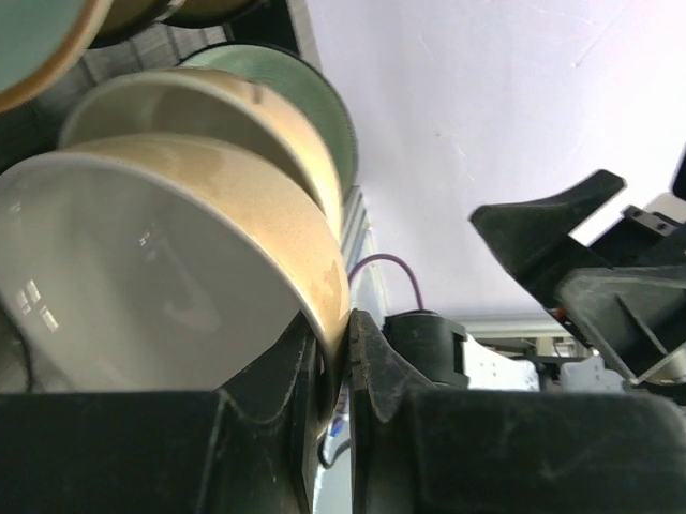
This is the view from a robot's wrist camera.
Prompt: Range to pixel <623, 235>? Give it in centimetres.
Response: 31.6 centimetres.

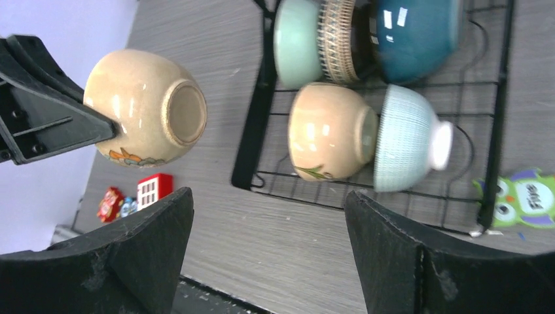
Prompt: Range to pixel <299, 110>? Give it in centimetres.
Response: 28.7 centimetres.

